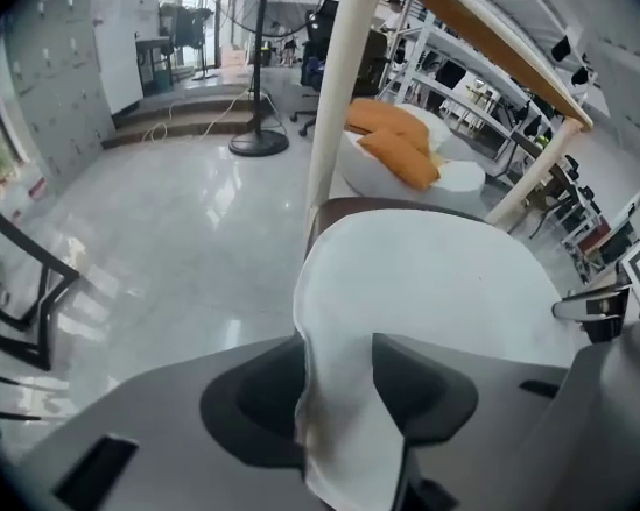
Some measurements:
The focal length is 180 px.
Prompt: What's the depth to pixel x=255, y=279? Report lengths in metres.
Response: 0.605

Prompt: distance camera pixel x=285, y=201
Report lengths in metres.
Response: 0.818

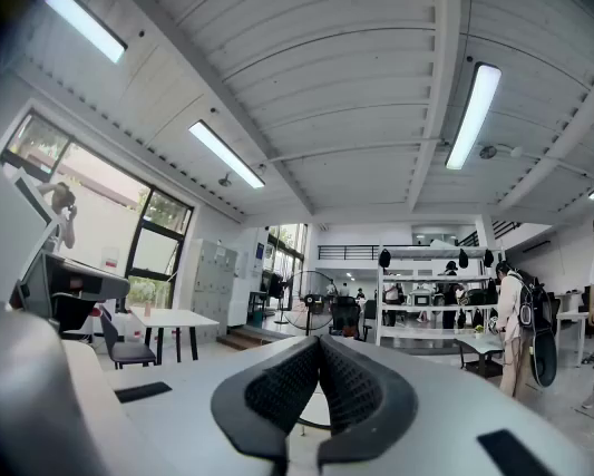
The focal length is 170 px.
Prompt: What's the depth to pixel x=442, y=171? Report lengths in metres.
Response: 1.892

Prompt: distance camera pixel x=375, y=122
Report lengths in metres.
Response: 1.577

